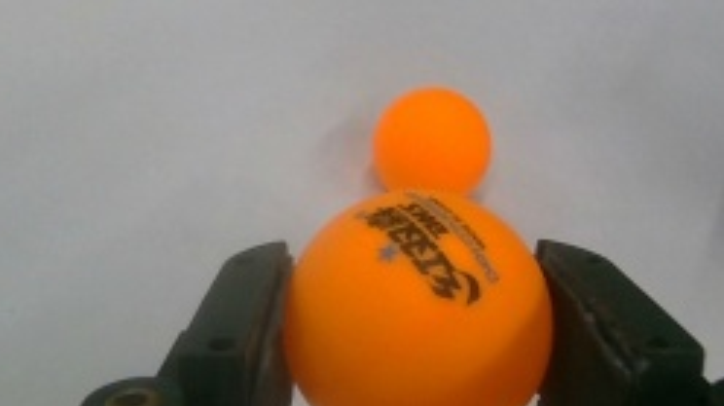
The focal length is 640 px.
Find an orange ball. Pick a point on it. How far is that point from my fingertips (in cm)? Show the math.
Where the fingertips would meet: pixel (404, 296), depth ~ 11.4 cm
Orange ball: pixel (416, 328), depth ~ 6.8 cm
Forward = object depth - fingertip depth = 6.8 - 11.4 = -4.6 cm
Right of the fingertips ~ -0.3 cm
Down from the fingertips ~ 0.0 cm
Distance = sqrt(forward**2 + right**2 + down**2) = sqrt((-4.6)**2 + (-0.3)**2 + 0.0**2) = 4.6 cm
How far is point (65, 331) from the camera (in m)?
0.17
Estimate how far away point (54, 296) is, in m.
0.17
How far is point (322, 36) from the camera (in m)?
0.26
